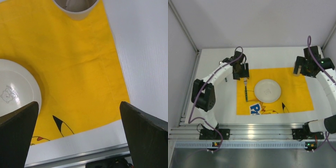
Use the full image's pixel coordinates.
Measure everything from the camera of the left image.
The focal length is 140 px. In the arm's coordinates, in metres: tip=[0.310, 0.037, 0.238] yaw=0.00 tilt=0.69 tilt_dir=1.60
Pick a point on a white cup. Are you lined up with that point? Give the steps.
White cup: pixel (75, 6)
Where the gripper would land if lowered straight down: (81, 77)
Error right in the picture ≈ -0.018 m
Error up in the picture ≈ 0.173 m
Picture right, in the arm's axes = (cos(yaw), sin(yaw)) = (cos(0.00), sin(0.00)) = (1.000, 0.000)
Picture up, in the arm's axes = (-sin(yaw), cos(yaw)) = (0.000, 1.000)
Move = error right × picture right + error up × picture up = -0.018 × (1.000, 0.000) + 0.173 × (0.000, 1.000) = (-0.018, 0.173) m
Goal = tip + move = (0.310, 0.037) + (-0.018, 0.173) = (0.292, 0.210) m
Distance to move = √((-0.018)² + 0.173²) = 0.174 m
Lined up (within 0.02 m)? 0.174 ≥ 0.02, so no
